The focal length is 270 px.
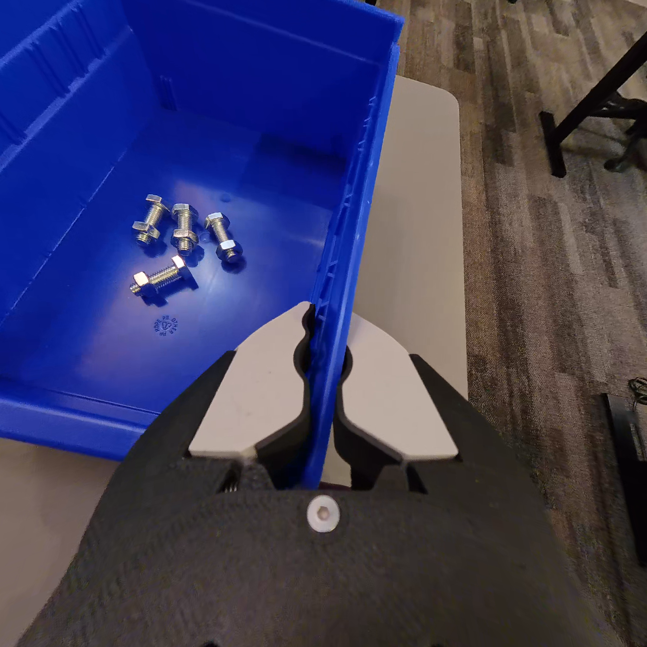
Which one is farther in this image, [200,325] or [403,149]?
[403,149]

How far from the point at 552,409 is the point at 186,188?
137.9cm

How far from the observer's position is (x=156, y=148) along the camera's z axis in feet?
0.774

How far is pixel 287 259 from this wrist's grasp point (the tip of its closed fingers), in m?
0.091

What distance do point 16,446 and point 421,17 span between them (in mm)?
3103

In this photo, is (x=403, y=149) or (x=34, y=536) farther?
(x=403, y=149)

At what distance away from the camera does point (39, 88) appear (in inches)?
6.42

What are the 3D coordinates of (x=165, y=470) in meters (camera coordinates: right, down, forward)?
(-0.035, 0.033, 0.060)

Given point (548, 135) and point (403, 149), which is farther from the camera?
point (548, 135)

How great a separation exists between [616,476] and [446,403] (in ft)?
4.918

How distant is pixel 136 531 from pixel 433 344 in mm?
208

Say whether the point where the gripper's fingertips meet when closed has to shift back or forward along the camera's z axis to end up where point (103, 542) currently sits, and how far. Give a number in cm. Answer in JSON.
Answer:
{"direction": "back", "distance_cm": 9.5}

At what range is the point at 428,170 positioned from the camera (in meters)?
0.287

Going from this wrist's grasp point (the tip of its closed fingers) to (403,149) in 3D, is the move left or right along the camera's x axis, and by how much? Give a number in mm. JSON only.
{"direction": "right", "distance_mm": 86}

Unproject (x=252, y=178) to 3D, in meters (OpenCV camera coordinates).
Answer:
(-0.063, -0.129, 0.242)

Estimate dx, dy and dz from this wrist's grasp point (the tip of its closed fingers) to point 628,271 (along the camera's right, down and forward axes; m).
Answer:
(1.563, -0.259, 1.246)

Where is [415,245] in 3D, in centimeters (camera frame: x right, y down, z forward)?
(8.5, -7.1, 24.9)

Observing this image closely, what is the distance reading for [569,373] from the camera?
3.686ft

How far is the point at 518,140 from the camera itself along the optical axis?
1.640m

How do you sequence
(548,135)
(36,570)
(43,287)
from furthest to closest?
(548,135), (43,287), (36,570)

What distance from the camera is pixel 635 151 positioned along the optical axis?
1.801 meters

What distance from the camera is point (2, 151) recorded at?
0.154 meters

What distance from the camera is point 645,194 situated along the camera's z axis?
1.651 meters

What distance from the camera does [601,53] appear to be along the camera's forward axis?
2269 mm

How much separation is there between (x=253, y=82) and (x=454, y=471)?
298 millimetres

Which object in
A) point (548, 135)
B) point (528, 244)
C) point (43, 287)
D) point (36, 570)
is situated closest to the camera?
point (36, 570)

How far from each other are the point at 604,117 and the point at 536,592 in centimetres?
275.7
